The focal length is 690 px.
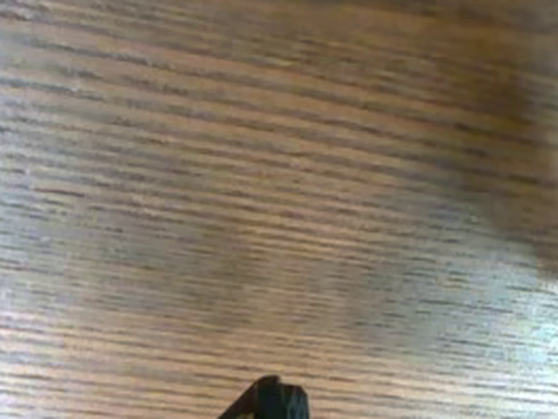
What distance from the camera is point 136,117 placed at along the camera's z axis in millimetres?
93

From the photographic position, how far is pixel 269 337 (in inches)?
4.38

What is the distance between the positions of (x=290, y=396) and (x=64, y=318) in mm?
42

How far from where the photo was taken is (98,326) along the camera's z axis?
113mm

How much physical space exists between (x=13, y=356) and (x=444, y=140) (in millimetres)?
74

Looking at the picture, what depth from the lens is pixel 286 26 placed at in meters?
0.084

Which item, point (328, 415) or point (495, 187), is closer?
point (495, 187)

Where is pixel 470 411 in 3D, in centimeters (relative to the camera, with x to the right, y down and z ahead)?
(3.3, 3.5, 11.7)

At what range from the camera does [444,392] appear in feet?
0.377

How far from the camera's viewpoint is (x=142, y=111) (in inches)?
3.64

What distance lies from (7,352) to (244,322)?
1.43 inches

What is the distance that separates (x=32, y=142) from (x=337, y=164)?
0.039 metres

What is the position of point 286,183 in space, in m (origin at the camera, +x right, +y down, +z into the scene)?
(0.001, -0.004, 0.096)

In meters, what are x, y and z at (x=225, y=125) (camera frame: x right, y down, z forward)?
(-0.007, -0.011, 0.092)

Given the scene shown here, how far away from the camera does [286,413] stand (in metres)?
0.084

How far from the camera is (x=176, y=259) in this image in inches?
4.12

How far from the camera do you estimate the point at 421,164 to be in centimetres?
9.2

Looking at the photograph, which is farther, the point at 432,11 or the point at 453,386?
the point at 453,386

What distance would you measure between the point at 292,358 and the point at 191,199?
0.105 ft

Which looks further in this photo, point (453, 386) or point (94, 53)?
point (453, 386)
